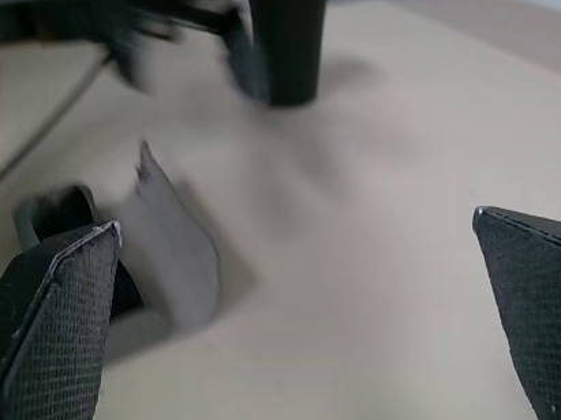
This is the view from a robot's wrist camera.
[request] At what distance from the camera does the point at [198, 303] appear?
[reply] The distance between the lens and the point at [198, 303] is 32.0 cm.
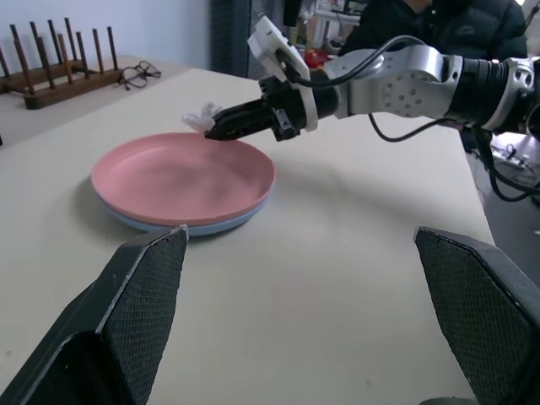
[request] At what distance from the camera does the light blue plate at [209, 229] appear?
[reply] The distance between the lens and the light blue plate at [209, 229] is 31.5 cm.
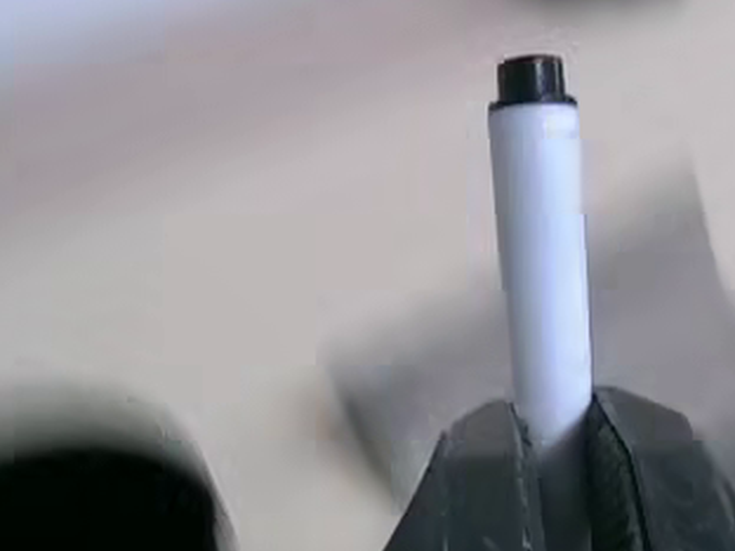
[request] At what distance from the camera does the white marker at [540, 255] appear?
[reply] The distance between the lens and the white marker at [540, 255] is 9.3 cm.
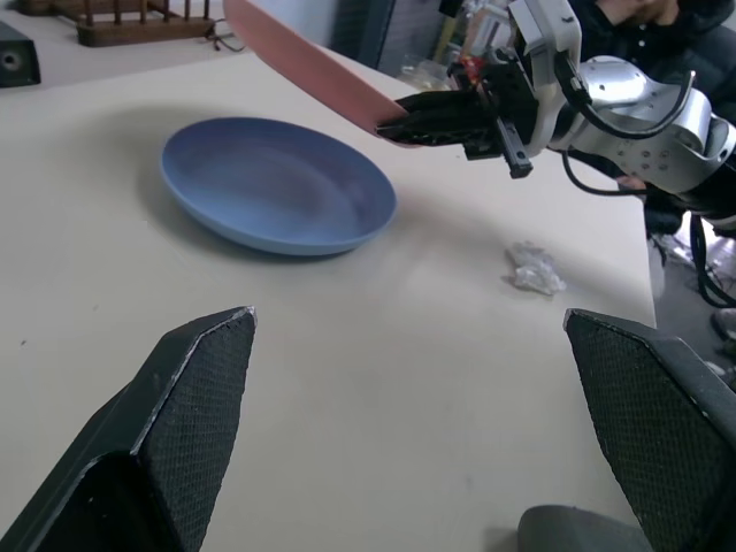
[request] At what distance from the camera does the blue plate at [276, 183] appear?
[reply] The distance between the lens and the blue plate at [276, 183] is 39.4 cm.
